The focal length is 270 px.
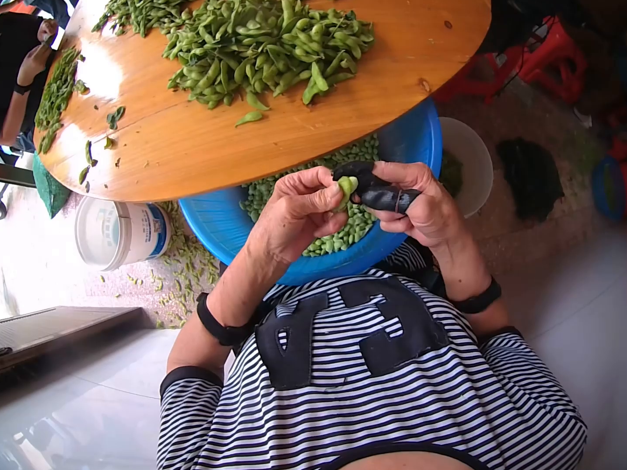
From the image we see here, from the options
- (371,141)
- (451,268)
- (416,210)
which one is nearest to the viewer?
(416,210)

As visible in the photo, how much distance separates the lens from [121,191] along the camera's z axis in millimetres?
316

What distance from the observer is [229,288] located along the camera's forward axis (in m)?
0.295

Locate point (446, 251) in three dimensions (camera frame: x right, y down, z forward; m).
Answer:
(0.147, 0.021, 0.272)

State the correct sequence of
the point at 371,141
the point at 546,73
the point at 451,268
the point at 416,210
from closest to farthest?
the point at 416,210 < the point at 451,268 < the point at 371,141 < the point at 546,73

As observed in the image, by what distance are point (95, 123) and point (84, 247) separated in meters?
0.684

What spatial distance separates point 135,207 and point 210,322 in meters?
0.749

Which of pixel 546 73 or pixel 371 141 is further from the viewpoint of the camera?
pixel 546 73

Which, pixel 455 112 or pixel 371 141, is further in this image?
pixel 455 112

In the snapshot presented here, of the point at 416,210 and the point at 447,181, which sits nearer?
the point at 416,210

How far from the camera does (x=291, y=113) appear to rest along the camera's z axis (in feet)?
0.987

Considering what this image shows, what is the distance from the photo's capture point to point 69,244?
101.7cm

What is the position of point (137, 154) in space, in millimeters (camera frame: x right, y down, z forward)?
(-253, -112, 312)

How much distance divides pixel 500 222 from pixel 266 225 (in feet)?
3.829

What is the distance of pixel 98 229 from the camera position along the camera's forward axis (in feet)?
2.740

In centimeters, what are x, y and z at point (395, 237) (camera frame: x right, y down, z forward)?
(10.2, 0.4, 32.4)

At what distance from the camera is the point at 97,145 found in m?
0.315

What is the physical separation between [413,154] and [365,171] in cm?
16.9

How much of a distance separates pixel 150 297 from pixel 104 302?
371 millimetres

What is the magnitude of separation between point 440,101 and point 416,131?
853mm

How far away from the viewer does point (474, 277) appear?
0.902ft

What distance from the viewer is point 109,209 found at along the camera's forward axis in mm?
868

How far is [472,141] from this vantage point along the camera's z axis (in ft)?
2.195
